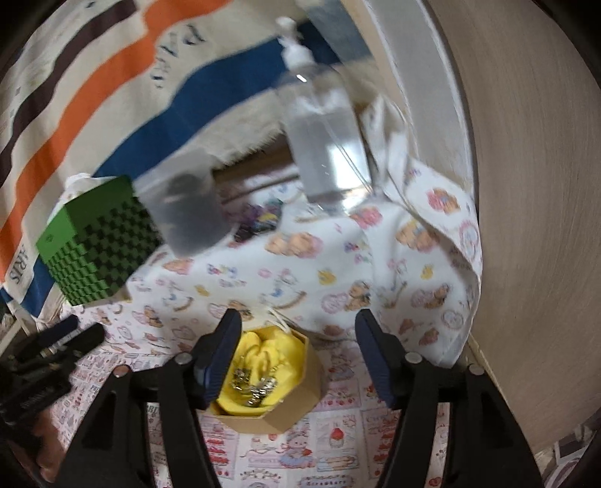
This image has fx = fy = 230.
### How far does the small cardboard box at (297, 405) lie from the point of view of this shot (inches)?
6.6

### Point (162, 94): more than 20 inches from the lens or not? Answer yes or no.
no

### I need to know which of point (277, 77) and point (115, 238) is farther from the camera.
point (115, 238)

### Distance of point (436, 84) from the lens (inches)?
6.0

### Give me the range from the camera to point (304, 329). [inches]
9.5

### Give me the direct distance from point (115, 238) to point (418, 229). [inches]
14.0

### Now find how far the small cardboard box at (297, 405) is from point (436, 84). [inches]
13.1

